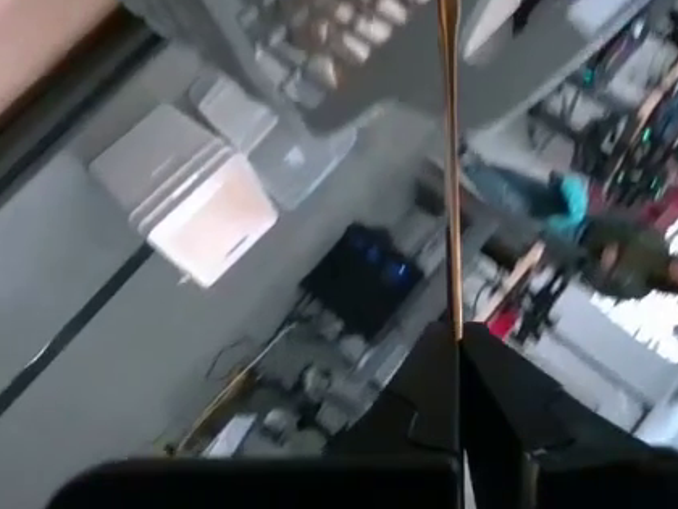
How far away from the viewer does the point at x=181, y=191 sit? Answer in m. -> 1.349 m.
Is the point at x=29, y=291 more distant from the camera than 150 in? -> No.
